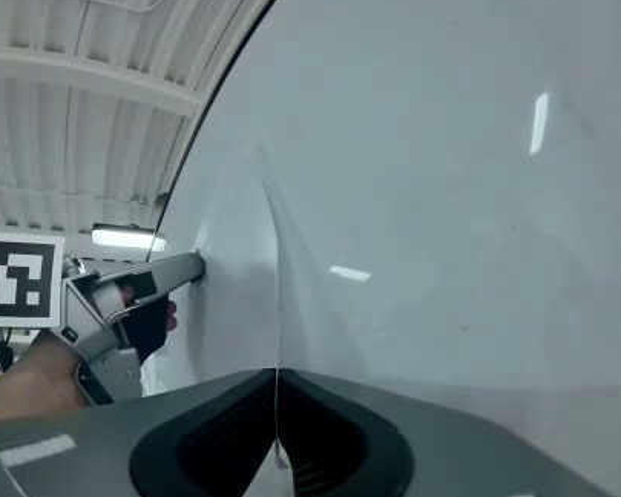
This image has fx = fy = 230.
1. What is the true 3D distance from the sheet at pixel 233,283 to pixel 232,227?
4.8 cm
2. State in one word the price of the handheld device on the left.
Unknown
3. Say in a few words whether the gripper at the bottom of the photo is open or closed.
Closed, or nearly so
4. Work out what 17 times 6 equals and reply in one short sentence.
17 times 6 equals 102.
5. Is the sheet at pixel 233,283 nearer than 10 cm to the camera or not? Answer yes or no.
no
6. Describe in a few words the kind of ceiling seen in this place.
White corrugated ceiling with beams
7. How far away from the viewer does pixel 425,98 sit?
8.9 cm
